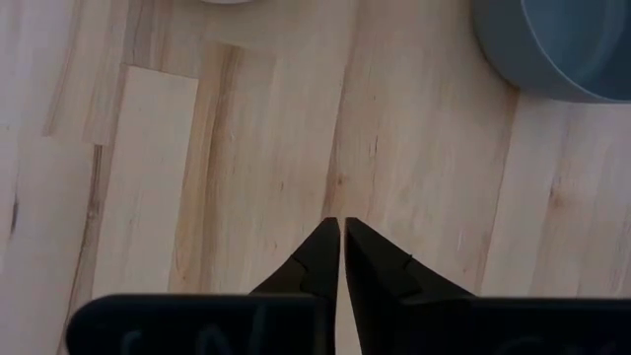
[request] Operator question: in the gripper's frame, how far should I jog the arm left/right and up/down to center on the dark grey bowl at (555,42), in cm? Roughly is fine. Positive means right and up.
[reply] [+17, +7]
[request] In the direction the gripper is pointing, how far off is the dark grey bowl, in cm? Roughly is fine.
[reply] 17
